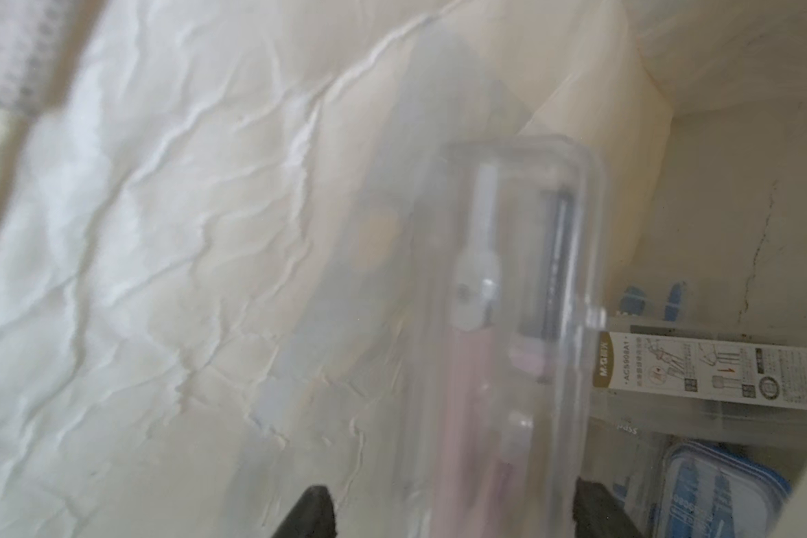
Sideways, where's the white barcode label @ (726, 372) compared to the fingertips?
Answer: 0.12m right
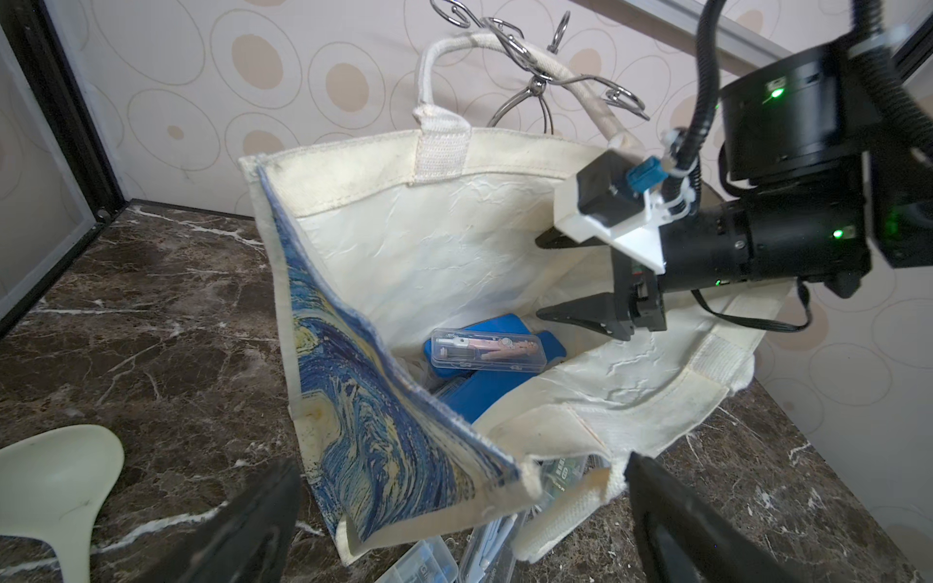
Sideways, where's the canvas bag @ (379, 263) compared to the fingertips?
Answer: 0.06m left
